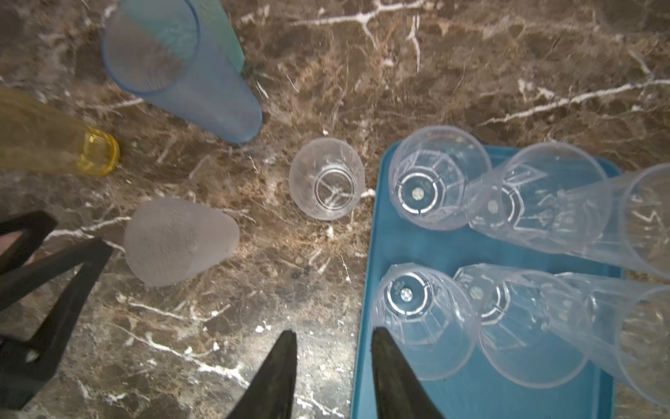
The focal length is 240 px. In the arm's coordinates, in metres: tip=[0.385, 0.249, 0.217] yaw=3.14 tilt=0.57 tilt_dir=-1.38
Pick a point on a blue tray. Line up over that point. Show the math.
Blue tray: at (475, 395)
Going straight down, the gripper lands at: (354, 268)
Gap right in the picture ~ 0.137 m
Gap up in the picture ~ -0.130 m
Picture right, in the arm's axes = (cos(yaw), sin(yaw)) = (cos(3.14), sin(3.14)) = (-1.000, 0.002)
Picture up, in the arm's axes = (-sin(yaw), cos(yaw)) = (-0.002, -1.000)
Move = gap right * picture right + gap up * picture up = 0.137 * (-1.000, 0.002) + (-0.130) * (-0.002, -1.000) = (-0.137, 0.130) m
New position = tip + move = (0.385, 0.249) + (-0.137, 0.130) = (0.248, 0.379) m
Distance to move = sqrt((-0.137)**2 + 0.130**2) = 0.189 m
Lined up to begin with (within 0.02 m)? 0.189 >= 0.02, so no
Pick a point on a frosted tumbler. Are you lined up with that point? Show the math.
Frosted tumbler: at (182, 236)
Going straight down, the gripper lands at: (354, 268)
Gap right in the picture ~ -0.153 m
Gap up in the picture ~ 0.037 m
Picture right, in the arm's axes = (cos(yaw), sin(yaw)) = (cos(3.14), sin(3.14)) = (-1.000, 0.002)
Picture up, in the arm's axes = (-sin(yaw), cos(yaw)) = (-0.002, -1.000)
Move = gap right * picture right + gap up * picture up = -0.153 * (-1.000, 0.002) + 0.037 * (-0.002, -1.000) = (0.153, -0.037) m
New position = tip + move = (0.385, 0.249) + (0.153, -0.037) = (0.538, 0.212) m
Distance to move = sqrt(0.153**2 + (-0.037)**2) = 0.157 m
Lined up (within 0.02 m)? 0.157 >= 0.02, so no
